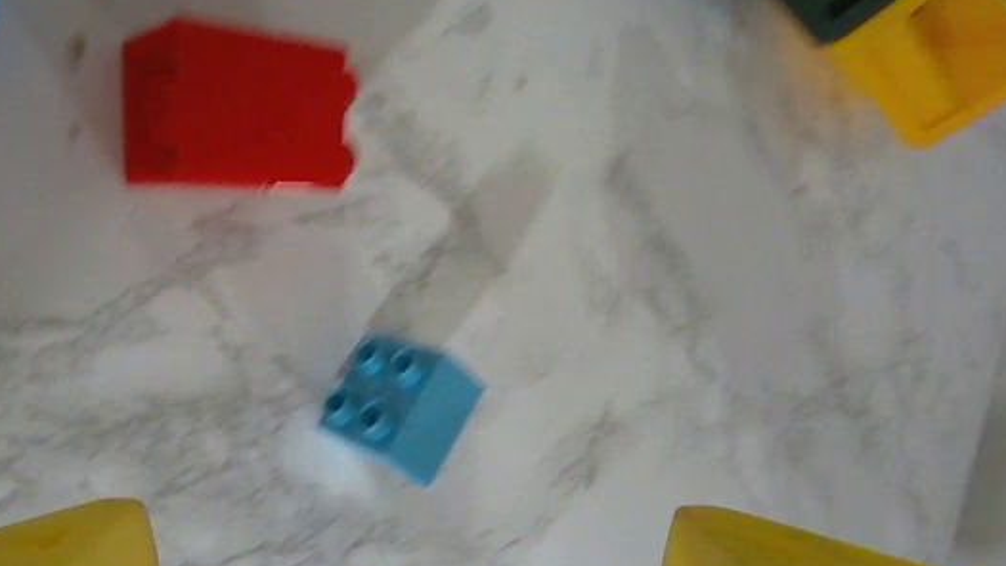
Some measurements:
1. gripper aperture needed for the red lego in millimetres? Return JSON.
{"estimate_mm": 30}
2. How long is the red lego in reality in millimetres? Return JSON.
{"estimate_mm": 48}
3. Can I get the width of the small blue brick at column 402, row 402 in millimetres? Return JSON.
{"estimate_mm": 37}
4. Given the small blue brick at column 402, row 402 and the red lego, return the one closer to the camera. Return JSON.
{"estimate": "red lego"}
5. how far is it the red lego at column 228, row 106 to the small blue brick at column 402, row 402
Measure in millimetres. Return JSON.
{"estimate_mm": 84}
